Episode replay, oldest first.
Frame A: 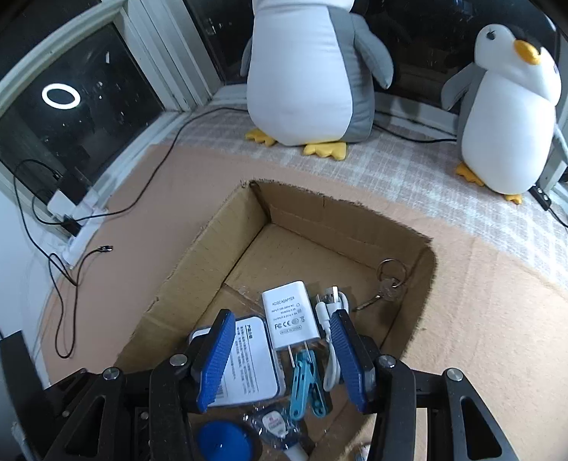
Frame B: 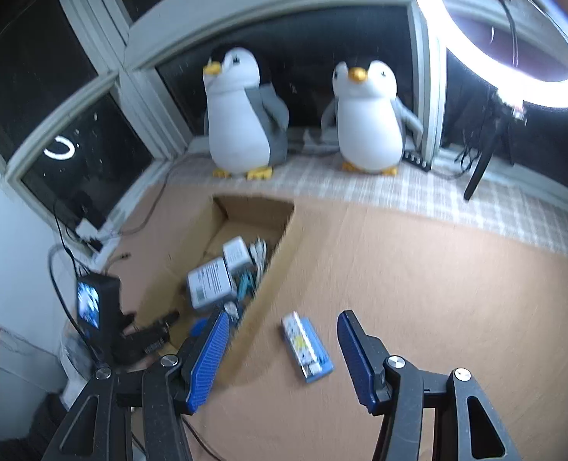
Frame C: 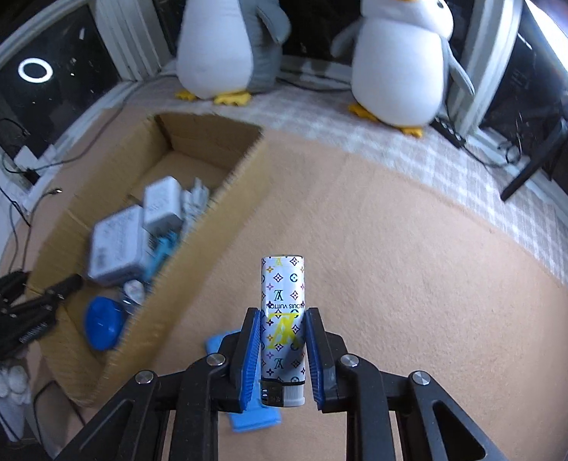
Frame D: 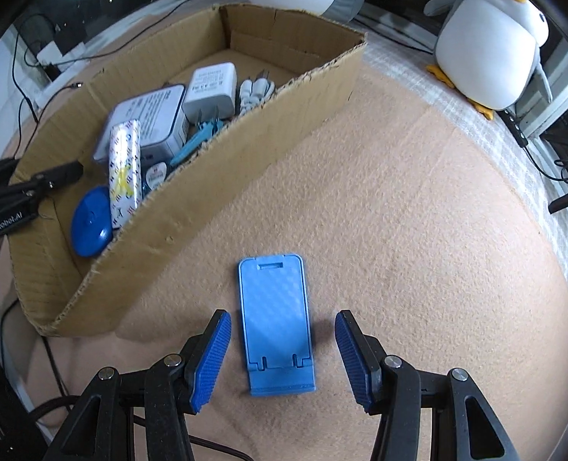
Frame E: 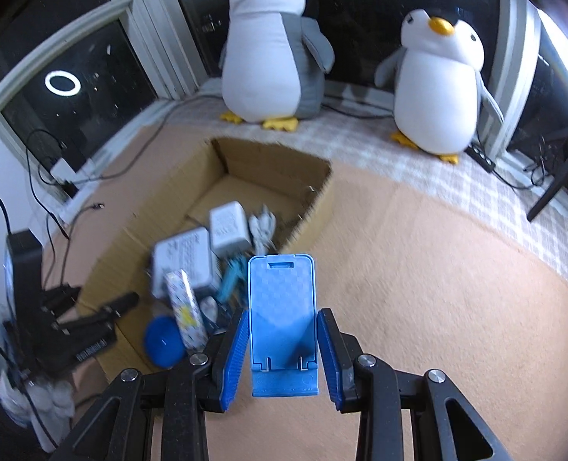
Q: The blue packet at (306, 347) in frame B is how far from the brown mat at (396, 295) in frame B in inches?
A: 5.3
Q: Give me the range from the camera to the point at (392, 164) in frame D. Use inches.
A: 6.2
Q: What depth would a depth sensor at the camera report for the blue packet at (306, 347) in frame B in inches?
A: 9.8
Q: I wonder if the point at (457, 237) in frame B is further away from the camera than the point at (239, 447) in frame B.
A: Yes
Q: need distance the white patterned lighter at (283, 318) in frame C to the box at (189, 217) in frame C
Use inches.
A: 5.1
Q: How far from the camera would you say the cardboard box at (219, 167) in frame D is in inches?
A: 3.9
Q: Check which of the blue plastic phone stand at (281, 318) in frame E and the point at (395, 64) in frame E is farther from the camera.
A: point at (395, 64) in frame E
